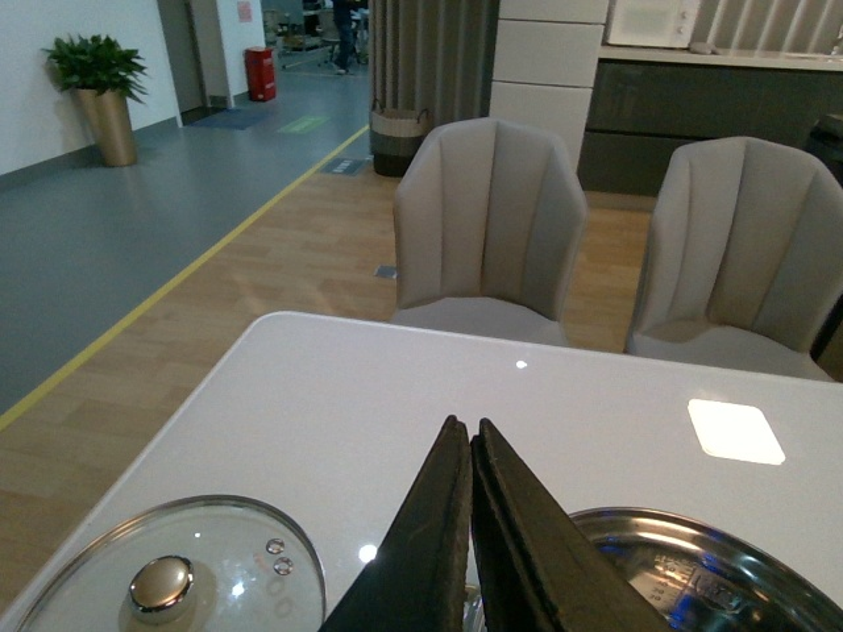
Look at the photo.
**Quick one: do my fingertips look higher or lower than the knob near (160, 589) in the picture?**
In the picture, the fingertips appear higher than the knob near (160, 589).

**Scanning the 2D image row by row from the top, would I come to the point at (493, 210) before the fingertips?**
Yes.

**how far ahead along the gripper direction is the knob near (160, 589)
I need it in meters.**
Approx. 0.157 m.

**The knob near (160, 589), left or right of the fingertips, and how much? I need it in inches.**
Roughly 7.9 in to the left.

